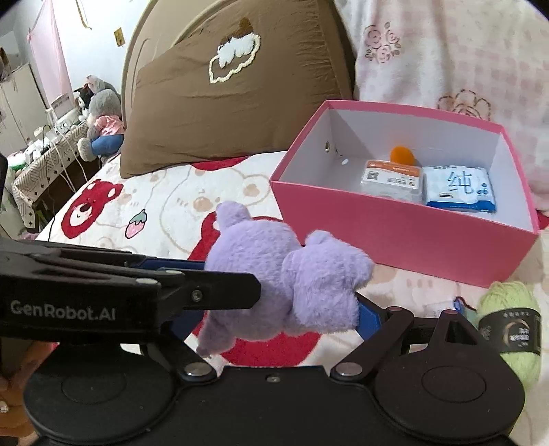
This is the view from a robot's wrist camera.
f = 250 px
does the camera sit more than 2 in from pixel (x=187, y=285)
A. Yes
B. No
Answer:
A. Yes
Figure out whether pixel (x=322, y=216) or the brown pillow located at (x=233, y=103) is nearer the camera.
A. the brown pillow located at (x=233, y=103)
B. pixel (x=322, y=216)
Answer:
B. pixel (x=322, y=216)
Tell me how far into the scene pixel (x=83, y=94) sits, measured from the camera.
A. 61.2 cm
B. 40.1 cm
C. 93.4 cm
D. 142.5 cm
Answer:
C. 93.4 cm
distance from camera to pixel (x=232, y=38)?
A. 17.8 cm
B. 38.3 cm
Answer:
B. 38.3 cm
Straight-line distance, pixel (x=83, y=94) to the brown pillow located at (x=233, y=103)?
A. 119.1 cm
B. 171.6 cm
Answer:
A. 119.1 cm
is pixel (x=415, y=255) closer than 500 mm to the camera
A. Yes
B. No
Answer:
A. Yes
